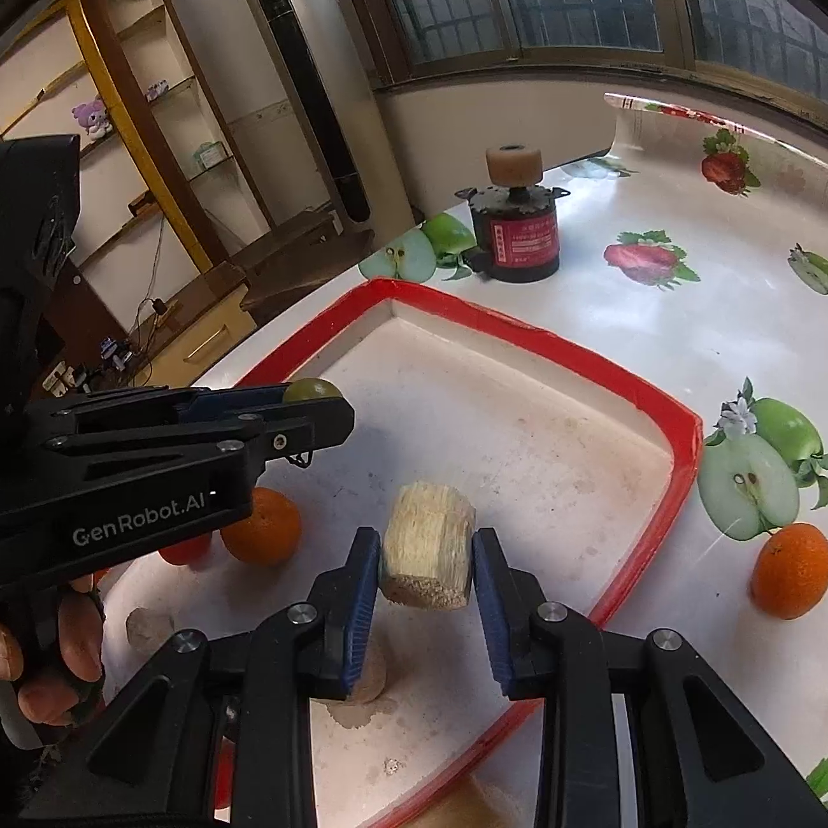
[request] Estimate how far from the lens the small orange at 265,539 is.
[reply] about 14.7 centimeters
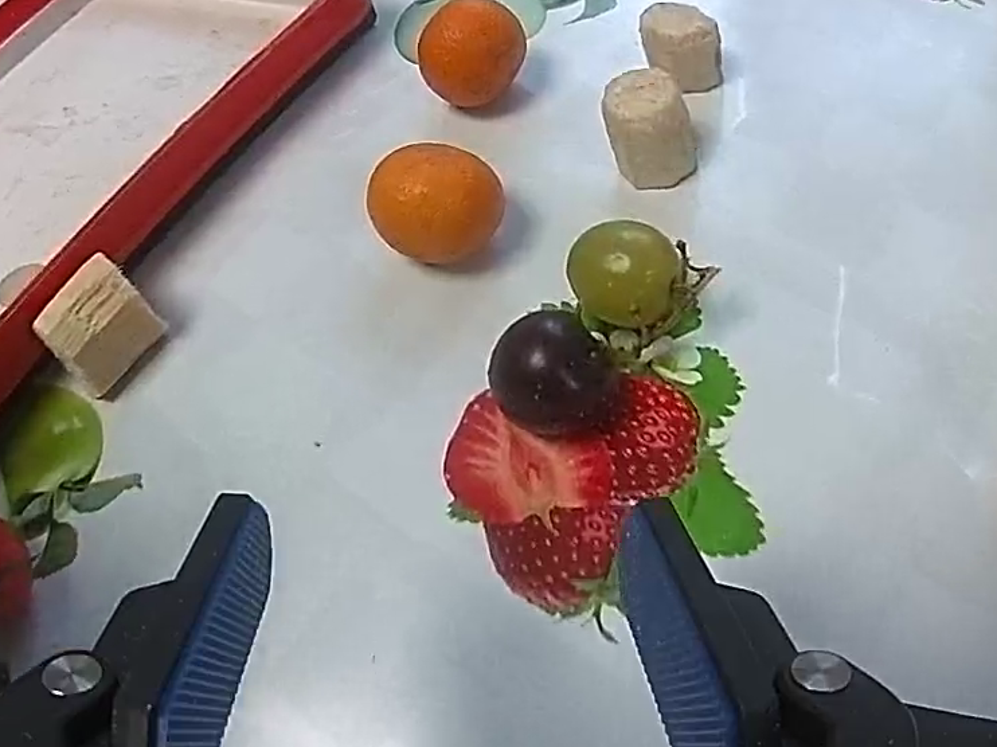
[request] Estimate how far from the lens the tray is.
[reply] about 33.3 centimeters
